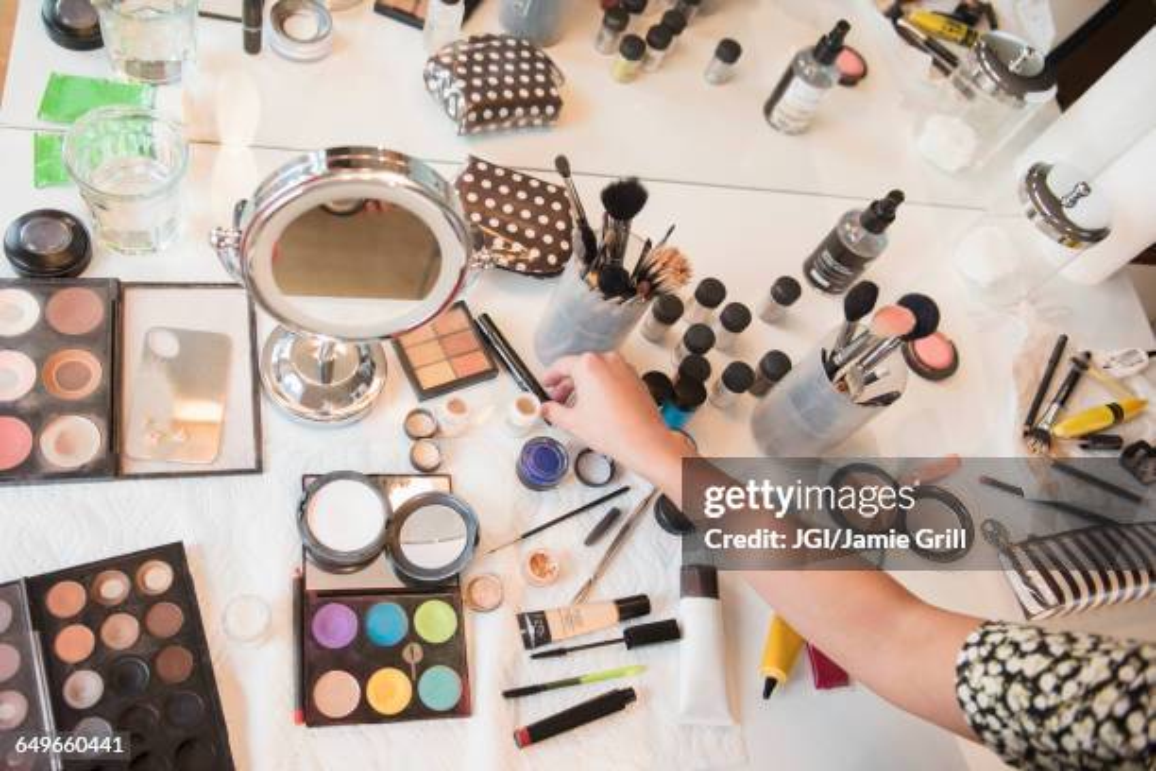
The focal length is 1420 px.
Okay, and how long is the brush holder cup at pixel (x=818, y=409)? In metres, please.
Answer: approx. 0.113 m
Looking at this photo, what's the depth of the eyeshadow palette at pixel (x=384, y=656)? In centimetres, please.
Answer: approx. 87.1 cm
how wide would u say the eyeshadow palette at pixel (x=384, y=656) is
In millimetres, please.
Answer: approx. 100 mm
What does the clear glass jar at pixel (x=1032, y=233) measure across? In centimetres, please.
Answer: approx. 7.5 cm
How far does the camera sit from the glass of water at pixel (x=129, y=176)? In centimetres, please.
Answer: approx. 97.6 cm
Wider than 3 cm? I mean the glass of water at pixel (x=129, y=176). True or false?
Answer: true
